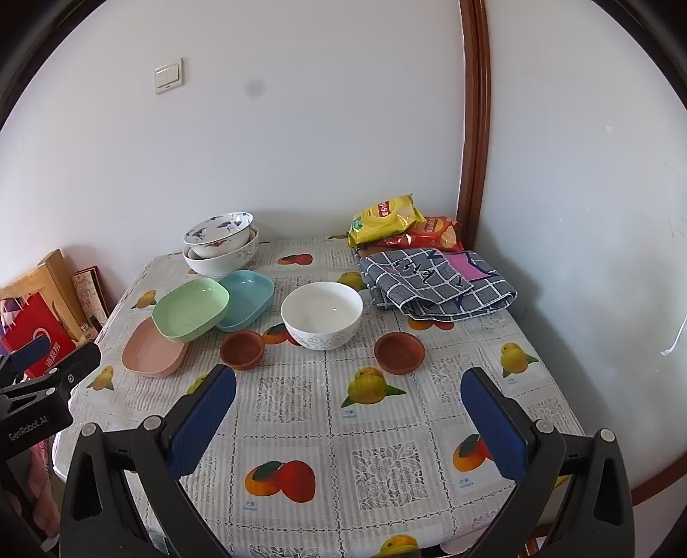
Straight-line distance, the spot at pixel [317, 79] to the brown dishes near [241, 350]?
About 63.1 centimeters.
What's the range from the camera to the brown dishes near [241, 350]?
About 38.1 centimeters.
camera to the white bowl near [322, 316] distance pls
About 42.9 centimeters.
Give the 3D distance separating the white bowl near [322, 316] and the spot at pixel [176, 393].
About 27.4 centimeters.
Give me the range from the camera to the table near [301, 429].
About 29.5 centimeters.
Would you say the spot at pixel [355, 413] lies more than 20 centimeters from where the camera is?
Yes.
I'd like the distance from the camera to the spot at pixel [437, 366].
About 36.8 centimeters.
